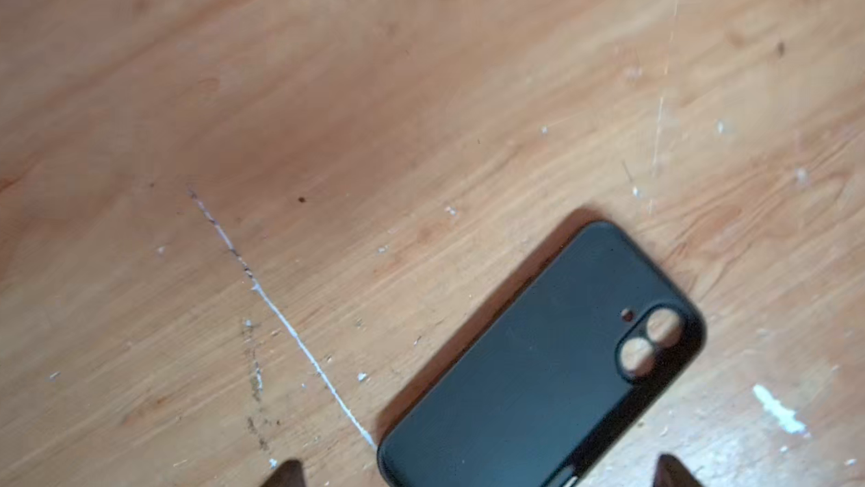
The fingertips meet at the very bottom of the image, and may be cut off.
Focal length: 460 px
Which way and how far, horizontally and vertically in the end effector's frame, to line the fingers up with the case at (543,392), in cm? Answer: right 3.6 cm, down 7.5 cm
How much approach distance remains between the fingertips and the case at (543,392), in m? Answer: roughly 0.096 m
